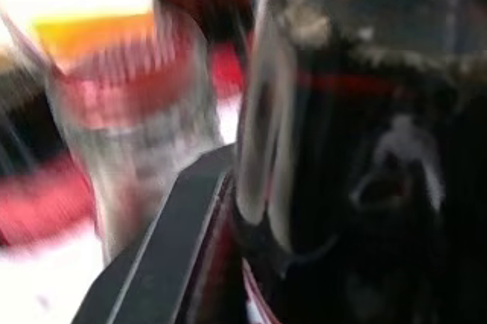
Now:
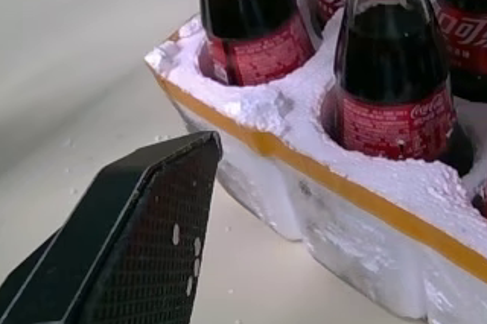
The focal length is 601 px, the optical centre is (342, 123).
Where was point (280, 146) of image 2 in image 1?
out of view
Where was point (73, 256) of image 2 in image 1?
on the gripper
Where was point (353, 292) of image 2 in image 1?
out of view
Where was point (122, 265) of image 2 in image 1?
on the gripper
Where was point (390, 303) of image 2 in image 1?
out of view
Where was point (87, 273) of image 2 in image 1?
on the gripper
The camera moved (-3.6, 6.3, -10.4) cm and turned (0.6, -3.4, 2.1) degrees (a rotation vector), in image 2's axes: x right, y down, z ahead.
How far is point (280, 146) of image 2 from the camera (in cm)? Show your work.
Same point in image 1: out of view, so can't triangulate
Estimated depth ≈ 25.8 cm
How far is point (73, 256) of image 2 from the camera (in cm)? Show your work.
Same point in image 1: it moves with the camera, so can't triangulate
Estimated depth ≈ 6.3 cm
